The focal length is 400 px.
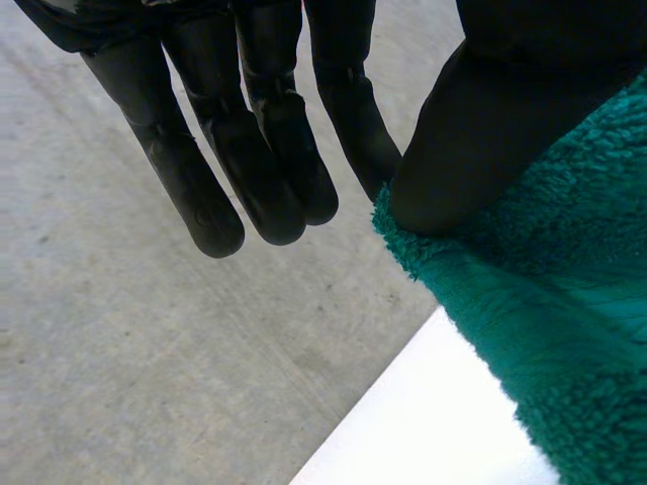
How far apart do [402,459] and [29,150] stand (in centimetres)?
63.5

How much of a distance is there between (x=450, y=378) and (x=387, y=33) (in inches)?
27.40

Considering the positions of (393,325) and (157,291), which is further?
(393,325)

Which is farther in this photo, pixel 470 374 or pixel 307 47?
pixel 307 47

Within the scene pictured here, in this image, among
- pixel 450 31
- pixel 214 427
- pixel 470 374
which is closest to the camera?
pixel 470 374

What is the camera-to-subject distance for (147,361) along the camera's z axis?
0.550 m

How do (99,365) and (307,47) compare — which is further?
(307,47)

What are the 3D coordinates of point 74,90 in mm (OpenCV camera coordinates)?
(-375, -234, 590)

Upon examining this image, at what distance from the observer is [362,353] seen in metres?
0.664

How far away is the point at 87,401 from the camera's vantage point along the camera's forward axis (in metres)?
0.516

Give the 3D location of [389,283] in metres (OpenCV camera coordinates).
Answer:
(0.116, 0.067, 0.708)

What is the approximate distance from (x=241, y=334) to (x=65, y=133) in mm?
391

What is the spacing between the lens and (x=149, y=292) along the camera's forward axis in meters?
0.569

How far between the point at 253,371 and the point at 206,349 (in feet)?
0.253

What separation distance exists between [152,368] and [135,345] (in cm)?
3.9

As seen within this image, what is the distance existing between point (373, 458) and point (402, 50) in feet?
2.514

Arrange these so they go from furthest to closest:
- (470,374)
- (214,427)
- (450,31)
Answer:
(450,31) → (214,427) → (470,374)

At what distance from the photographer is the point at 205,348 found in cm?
58.1

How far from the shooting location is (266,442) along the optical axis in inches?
22.96

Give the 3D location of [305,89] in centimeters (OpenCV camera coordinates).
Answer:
(-3.4, -28.9, 73.0)

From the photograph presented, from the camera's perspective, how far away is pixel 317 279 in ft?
2.175

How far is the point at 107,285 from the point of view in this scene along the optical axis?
1.813 ft

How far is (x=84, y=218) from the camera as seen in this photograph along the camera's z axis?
1.835 feet
